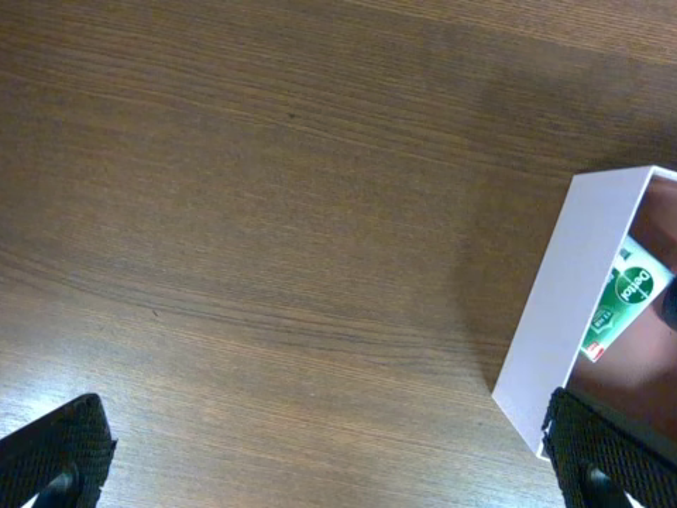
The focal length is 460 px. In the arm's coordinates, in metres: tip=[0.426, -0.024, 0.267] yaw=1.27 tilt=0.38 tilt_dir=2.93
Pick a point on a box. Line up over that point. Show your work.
Box: at (657, 376)
Where the gripper would land: (346, 270)
Offset right in the image ≈ 0.254 m
Offset up in the image ≈ -0.083 m
Image right, in the arm's axes = (cos(yaw), sin(yaw)) = (cos(1.27), sin(1.27)) = (0.296, 0.955)
Image up, in the arm's axes = (-sin(yaw), cos(yaw)) = (-0.955, 0.296)
Move = offset right * image right + offset up * image up = 0.254 * (0.296, 0.955) + (-0.083) * (-0.955, 0.296) = (0.154, 0.218) m
Target = tip + move = (0.426, -0.024) + (0.154, 0.218) = (0.580, 0.194) m
Length of the move = sqrt(0.154^2 + 0.218^2) = 0.267 m
Lined up to begin with (within 0.02 m)? 0.267 >= 0.02, so no
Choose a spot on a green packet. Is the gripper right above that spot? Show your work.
Green packet: at (641, 275)
Where the gripper would land: (346, 270)
Offset right in the image ≈ 0.216 m
Offset up in the image ≈ 0.002 m
Image right, in the arm's axes = (cos(yaw), sin(yaw)) = (cos(1.27), sin(1.27)) = (0.296, 0.955)
Image up, in the arm's axes = (-sin(yaw), cos(yaw)) = (-0.955, 0.296)
Move = offset right * image right + offset up * image up = 0.216 * (0.296, 0.955) + 0.002 * (-0.955, 0.296) = (0.062, 0.207) m
Target = tip + move = (0.426, -0.024) + (0.062, 0.207) = (0.488, 0.183) m
Length of the move = sqrt(0.062^2 + 0.207^2) = 0.216 m
Lined up (within 0.02 m)? 0.216 >= 0.02, so no
